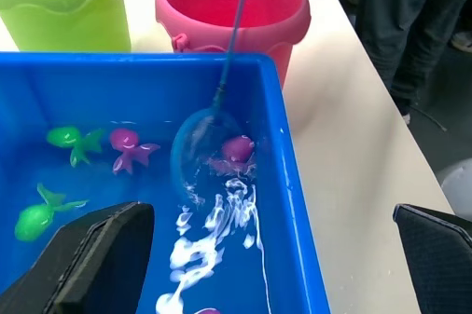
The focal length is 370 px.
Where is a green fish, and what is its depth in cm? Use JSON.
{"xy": [66, 136], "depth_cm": 23.4}
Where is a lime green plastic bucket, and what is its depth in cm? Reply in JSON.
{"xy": [52, 10], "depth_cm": 23.4}
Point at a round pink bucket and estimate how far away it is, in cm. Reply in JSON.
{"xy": [195, 1], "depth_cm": 26.9}
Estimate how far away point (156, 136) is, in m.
0.24
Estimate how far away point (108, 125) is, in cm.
23.6
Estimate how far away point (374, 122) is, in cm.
31.3
